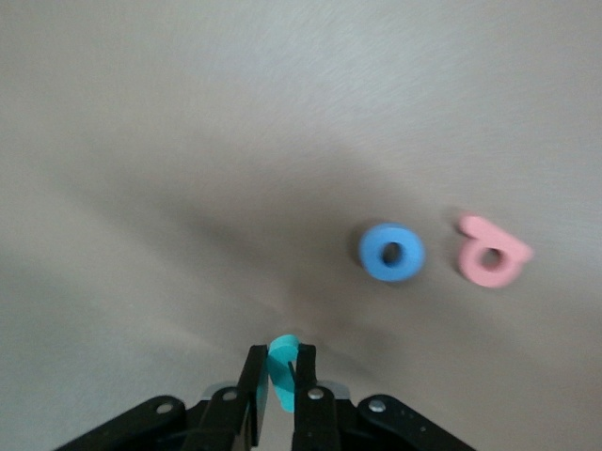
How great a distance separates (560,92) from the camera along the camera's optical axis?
0.456 feet

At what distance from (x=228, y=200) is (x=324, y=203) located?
4.1cm

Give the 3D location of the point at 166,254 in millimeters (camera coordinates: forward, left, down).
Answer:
(162, 61, 11)

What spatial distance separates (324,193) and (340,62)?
51 millimetres

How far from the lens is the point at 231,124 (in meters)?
0.15

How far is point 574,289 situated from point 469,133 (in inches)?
3.38

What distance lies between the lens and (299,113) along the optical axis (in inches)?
5.67

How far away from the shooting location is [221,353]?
175 millimetres

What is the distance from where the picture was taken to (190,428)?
0.10 m

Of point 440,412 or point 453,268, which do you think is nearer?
point 453,268

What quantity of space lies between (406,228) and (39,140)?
15.7cm

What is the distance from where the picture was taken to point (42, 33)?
5.48 inches

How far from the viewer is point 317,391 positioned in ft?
0.39

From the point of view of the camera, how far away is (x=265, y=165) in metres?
0.15

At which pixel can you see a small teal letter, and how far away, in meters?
(281, 375), 0.152 meters

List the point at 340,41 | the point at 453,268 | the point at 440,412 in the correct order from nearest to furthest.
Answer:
the point at 340,41
the point at 453,268
the point at 440,412

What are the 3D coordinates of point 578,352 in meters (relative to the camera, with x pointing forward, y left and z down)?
(0.168, -0.127, 0.057)
